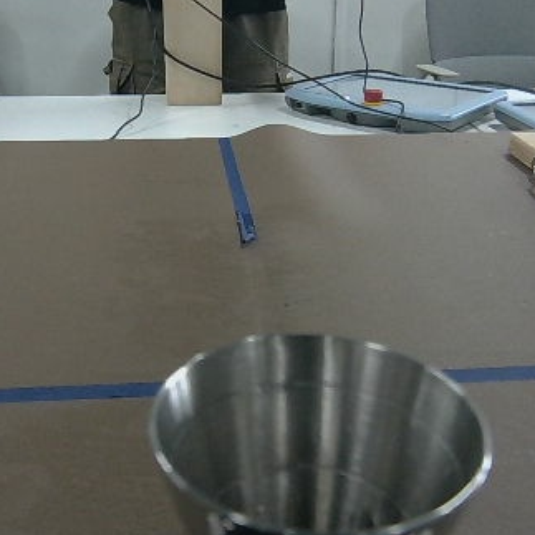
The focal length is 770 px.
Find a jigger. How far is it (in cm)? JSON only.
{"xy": [317, 464], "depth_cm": 13.8}
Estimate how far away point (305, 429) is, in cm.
13.8
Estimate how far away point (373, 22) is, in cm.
256.3
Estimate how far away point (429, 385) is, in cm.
12.6
